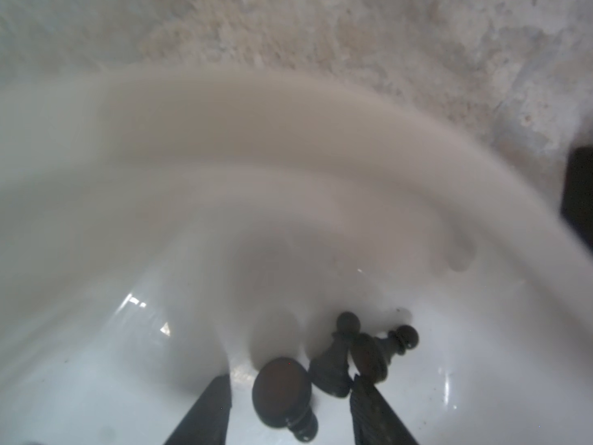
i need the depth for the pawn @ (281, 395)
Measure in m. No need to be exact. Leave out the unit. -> 0.09
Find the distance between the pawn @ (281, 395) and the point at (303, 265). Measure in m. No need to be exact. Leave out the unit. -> 0.04
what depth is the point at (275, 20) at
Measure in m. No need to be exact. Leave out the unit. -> 0.08
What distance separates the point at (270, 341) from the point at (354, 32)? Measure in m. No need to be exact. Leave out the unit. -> 0.10
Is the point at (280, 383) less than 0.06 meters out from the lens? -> Nope
